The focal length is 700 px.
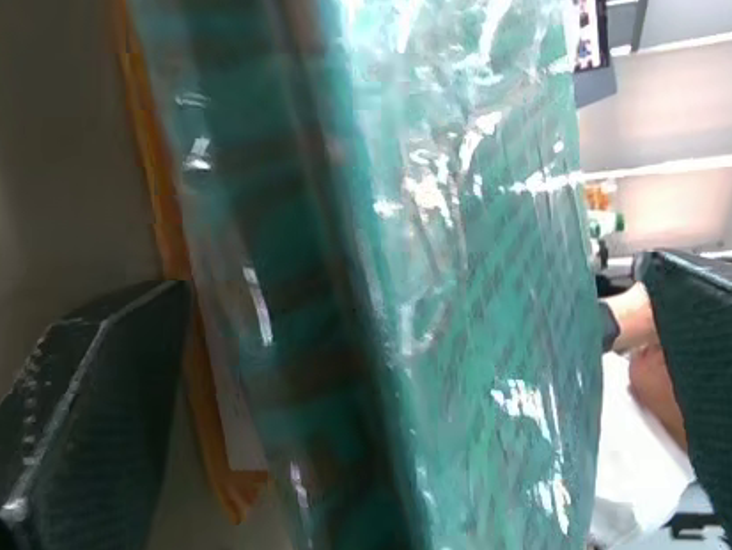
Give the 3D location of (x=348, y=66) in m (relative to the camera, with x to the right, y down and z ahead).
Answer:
(-0.002, -0.020, 0.065)

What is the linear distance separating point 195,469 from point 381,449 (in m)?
0.048

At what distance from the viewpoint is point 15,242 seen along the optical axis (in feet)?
0.272

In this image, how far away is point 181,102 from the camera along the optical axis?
0.066 metres

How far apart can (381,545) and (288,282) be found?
2.9cm

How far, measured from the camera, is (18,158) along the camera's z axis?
84 millimetres

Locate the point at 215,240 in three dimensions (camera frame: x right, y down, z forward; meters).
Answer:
(-0.015, -0.003, 0.068)

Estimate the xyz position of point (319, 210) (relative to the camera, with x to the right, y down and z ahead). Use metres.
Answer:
(-0.005, -0.006, 0.068)

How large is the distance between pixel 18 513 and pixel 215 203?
0.105 ft

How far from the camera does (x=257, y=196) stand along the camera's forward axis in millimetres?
67

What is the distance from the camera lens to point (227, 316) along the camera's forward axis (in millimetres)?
69

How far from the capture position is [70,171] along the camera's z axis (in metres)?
0.091

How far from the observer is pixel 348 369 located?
7.1cm

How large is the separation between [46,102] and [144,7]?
3.1 centimetres

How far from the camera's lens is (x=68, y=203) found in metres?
0.090

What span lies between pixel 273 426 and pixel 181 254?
0.148 feet

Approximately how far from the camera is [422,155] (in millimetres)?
80

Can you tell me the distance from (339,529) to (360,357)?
0.018 meters
